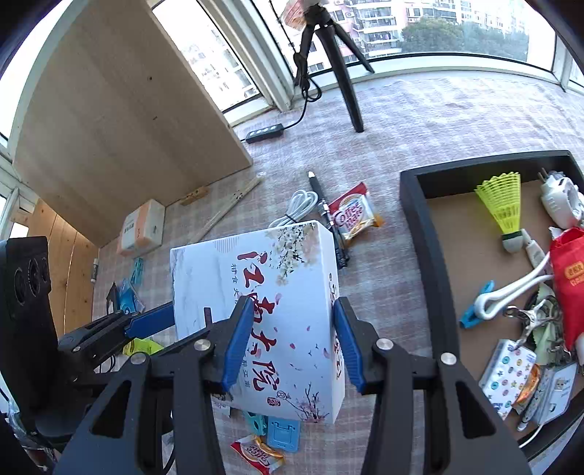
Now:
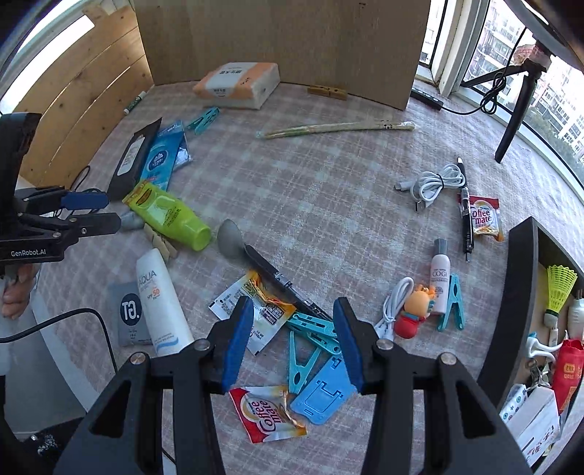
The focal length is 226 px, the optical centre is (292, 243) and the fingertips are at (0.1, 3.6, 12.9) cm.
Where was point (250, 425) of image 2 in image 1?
[256, 464]
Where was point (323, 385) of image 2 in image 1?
[277, 424]
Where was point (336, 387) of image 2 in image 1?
[286, 423]
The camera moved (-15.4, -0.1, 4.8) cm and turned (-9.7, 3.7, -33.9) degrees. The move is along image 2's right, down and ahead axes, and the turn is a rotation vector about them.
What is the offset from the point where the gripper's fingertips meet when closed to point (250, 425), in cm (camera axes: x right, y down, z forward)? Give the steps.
Same point in image 1: (256, 464)
Lens distortion: too large to triangulate
Depth ~ 15.7 cm
Right of the camera ~ -3.9 cm
Down from the camera ~ 16.9 cm
From the fingertips = (right, down, depth) - fingertips = (-3.9, 16.9, 15.7) - (0.1, 3.6, 12.9) = (-4.0, 13.3, 2.8) cm
Between the fingers? no
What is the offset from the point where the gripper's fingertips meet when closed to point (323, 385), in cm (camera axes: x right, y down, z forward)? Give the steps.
Same point in image 1: (277, 424)
Lens distortion: too large to triangulate
Depth ~ 16.3 cm
Right of the camera ~ 2.6 cm
Down from the camera ~ 12.0 cm
From the fingertips = (right, down, depth) - fingertips = (2.6, 12.0, 16.3) - (0.1, 3.6, 12.9) = (2.5, 8.4, 3.4) cm
Between the fingers? no
